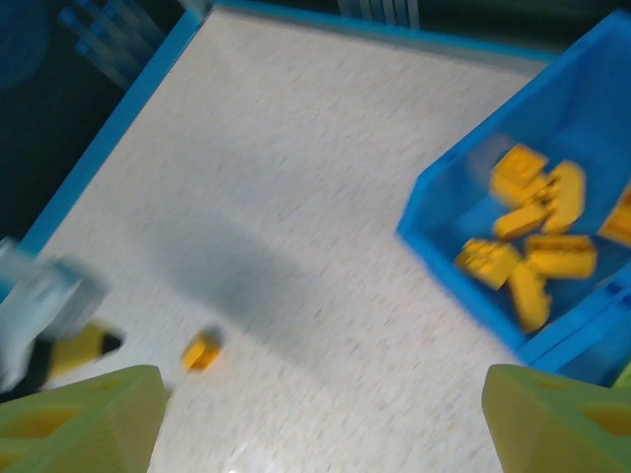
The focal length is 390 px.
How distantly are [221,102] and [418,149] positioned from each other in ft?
1.030

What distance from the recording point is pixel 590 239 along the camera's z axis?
34.8cm

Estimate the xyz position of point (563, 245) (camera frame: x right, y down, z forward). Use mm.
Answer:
(217, 5, 336)

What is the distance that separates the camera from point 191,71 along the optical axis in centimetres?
63.6

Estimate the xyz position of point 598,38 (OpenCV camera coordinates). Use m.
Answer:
(0.223, -0.159, 0.302)

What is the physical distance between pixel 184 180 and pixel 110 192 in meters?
0.140

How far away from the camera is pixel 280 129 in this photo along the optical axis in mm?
525

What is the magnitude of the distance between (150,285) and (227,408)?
197 millimetres

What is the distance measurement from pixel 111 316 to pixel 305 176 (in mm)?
317

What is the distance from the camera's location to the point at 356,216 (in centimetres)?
44.2

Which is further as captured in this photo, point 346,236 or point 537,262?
point 346,236

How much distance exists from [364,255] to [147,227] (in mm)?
319

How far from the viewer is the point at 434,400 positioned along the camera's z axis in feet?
1.151

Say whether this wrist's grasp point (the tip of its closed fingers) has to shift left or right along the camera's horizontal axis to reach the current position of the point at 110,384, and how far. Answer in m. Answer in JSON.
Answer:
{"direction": "left", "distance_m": 0.044}

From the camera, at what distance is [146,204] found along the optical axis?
0.562 m

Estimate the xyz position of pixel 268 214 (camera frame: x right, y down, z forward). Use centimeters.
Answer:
(-6.0, -3.3, 48.3)

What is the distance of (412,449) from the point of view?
0.343 m

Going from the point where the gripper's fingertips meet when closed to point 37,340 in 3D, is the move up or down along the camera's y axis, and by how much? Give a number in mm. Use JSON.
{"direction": "down", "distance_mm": 34}

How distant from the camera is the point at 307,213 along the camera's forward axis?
18.29 inches

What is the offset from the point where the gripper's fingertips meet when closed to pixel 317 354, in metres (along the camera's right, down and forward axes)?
(0.000, 0.084, 0.309)

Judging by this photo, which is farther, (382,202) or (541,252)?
(382,202)

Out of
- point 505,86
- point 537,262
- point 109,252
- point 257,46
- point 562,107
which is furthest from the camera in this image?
point 257,46

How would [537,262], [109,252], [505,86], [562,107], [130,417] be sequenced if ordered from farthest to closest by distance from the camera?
[109,252] > [505,86] > [562,107] > [537,262] > [130,417]

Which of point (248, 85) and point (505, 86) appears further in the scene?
point (248, 85)

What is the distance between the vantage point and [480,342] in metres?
0.355

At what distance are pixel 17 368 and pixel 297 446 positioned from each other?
0.823ft

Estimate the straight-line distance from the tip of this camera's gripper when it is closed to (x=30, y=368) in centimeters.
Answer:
24.8
